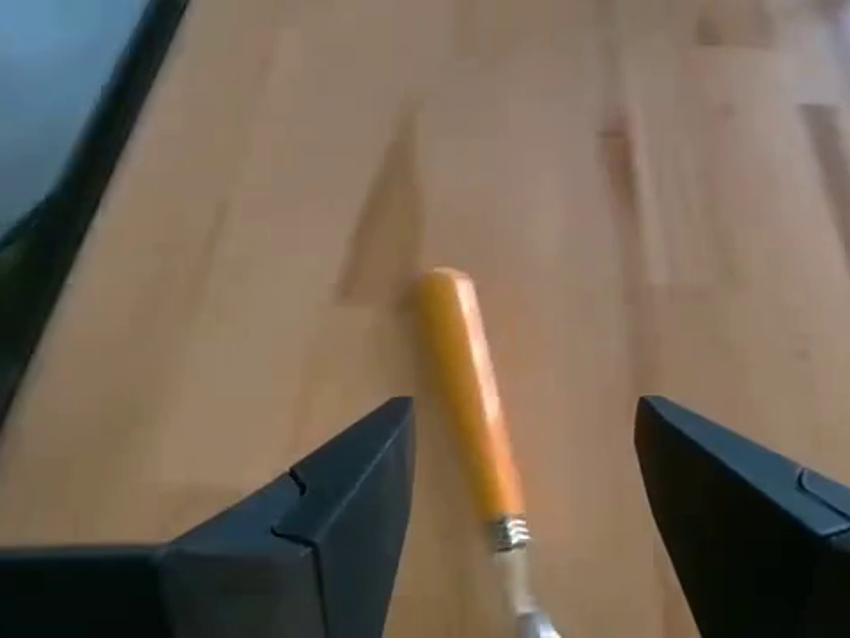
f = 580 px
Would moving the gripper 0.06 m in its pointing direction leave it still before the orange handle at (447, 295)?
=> yes
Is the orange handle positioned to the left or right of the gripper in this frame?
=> left
